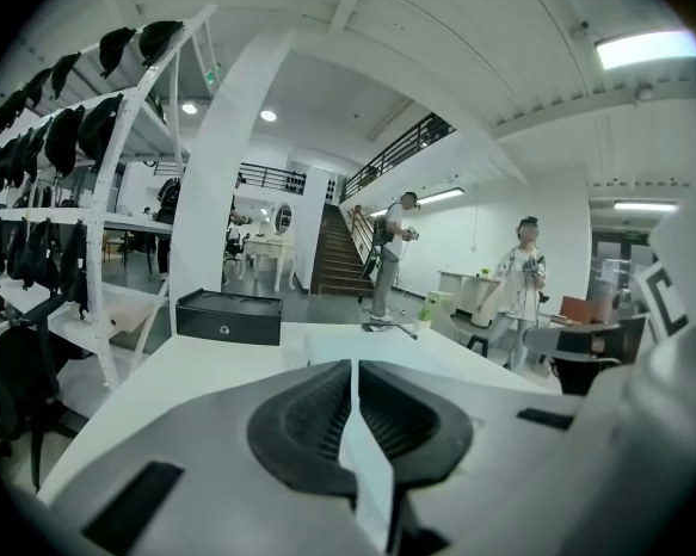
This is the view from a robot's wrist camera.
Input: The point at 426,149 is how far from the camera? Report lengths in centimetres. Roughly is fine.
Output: 255
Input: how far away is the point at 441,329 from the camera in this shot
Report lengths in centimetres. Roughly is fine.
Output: 107
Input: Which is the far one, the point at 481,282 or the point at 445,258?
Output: point at 445,258
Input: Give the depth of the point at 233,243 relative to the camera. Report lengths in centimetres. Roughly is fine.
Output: 434
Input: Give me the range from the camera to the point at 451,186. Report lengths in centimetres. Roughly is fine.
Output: 318
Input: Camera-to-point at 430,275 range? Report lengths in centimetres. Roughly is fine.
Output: 380
